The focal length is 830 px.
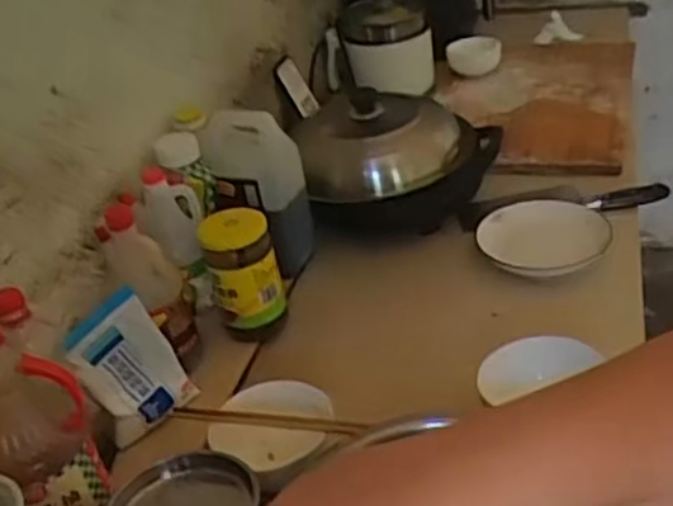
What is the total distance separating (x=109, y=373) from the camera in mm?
912

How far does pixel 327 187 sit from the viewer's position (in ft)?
3.923

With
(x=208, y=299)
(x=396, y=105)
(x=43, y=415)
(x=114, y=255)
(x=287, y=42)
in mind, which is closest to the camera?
(x=43, y=415)

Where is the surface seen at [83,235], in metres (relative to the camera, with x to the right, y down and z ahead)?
(-0.288, -0.020, 0.959)

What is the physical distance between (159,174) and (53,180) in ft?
0.478

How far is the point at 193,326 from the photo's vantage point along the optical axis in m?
1.019

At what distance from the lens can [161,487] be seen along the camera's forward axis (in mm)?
759

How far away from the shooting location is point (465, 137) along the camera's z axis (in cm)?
126.4

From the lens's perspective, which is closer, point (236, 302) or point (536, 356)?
point (536, 356)

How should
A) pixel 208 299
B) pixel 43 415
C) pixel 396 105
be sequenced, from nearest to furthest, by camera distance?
1. pixel 43 415
2. pixel 208 299
3. pixel 396 105

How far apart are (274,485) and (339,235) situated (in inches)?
19.15

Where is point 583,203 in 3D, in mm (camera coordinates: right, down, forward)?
(355, -71, 1183)

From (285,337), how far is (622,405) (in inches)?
30.41

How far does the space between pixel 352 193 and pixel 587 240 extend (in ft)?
1.111

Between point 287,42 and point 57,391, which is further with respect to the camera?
point 287,42

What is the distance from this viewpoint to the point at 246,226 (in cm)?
99.8

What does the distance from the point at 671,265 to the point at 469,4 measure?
2.939 feet

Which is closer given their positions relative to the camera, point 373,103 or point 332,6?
point 373,103

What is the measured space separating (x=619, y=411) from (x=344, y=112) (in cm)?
100.5

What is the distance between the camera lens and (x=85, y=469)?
761mm

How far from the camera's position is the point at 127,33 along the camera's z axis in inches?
40.64

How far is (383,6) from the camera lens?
1.664 metres

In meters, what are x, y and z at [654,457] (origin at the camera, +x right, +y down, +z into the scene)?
(0.118, 0.076, 0.303)
